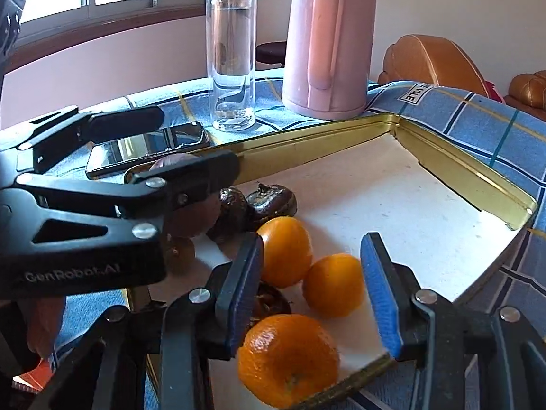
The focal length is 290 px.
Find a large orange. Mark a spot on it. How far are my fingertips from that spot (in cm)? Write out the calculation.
Where the fingertips would meet: at (312, 245), depth ≈ 12.9 cm
Large orange: at (284, 235), depth ≈ 15.8 cm
Forward = object depth - fingertip depth = 15.8 - 12.9 = 2.9 cm
Right of the fingertips ≈ -1.5 cm
Down from the fingertips ≈ 0.3 cm
Distance = √(forward² + right² + down²) = √(2.9² + (-1.5)² + 0.3²) = 3.3 cm
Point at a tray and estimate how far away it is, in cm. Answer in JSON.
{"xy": [447, 216], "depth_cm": 24.2}
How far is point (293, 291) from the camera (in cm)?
16.8
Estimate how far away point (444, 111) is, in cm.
38.7
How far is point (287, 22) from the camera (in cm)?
229.4
